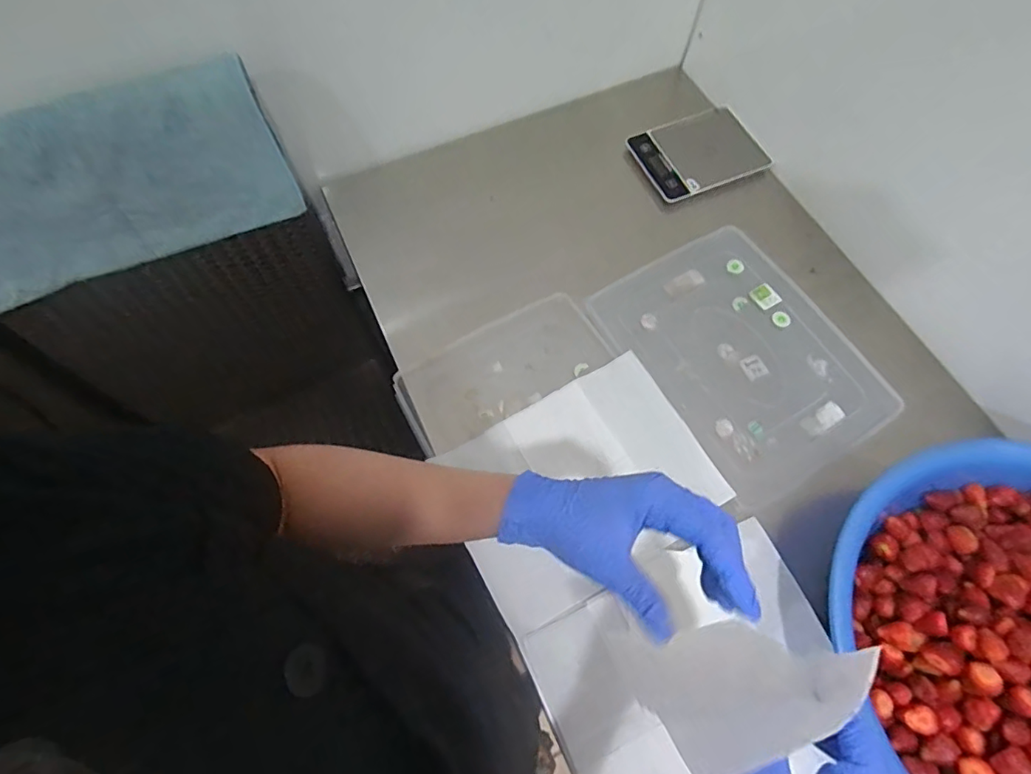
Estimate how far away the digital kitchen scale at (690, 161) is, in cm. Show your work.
Endpoints: (643, 172), (751, 135)
Real span: about 18.5 cm
Span in pixels = sqrt((751 - 643)^2 + (172 - 135)^2) = 114 px
Focal length: about 540 px
Depth = focal length * real span / span in pixels = 540 * 18.5 / 114 = 87.6 cm
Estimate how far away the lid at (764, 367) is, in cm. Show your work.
Endpoints: (664, 255), (836, 461)
Real span: about 37.0 cm
Span in pixels = sqrt((836 - 664)^2 + (461 - 255)^2) = 268 px
Depth = focal length * real span / span in pixels = 540 * 37.0 / 268 = 74.6 cm
